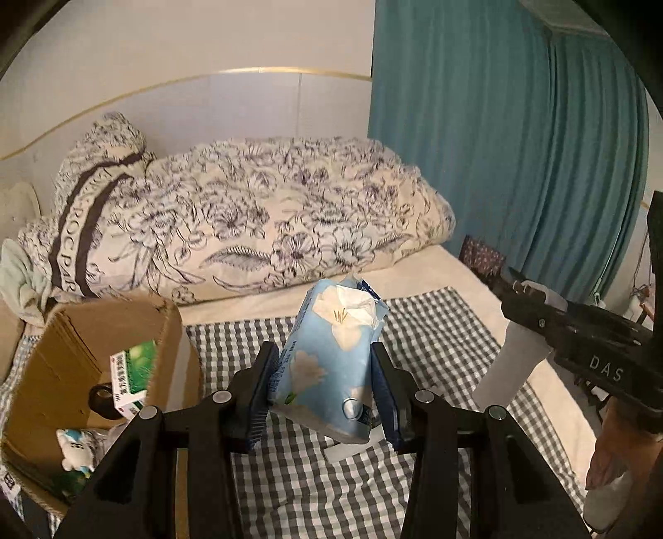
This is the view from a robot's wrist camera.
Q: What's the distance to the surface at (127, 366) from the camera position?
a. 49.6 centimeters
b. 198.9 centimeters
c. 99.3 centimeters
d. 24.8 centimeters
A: d.
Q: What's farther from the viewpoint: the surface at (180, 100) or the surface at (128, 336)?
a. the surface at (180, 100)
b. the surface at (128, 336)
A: a.
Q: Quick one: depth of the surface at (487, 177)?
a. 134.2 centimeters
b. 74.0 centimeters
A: a.
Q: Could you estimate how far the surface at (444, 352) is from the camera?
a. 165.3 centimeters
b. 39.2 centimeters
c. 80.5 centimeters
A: b.
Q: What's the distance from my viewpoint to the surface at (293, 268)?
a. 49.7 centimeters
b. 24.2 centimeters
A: a.
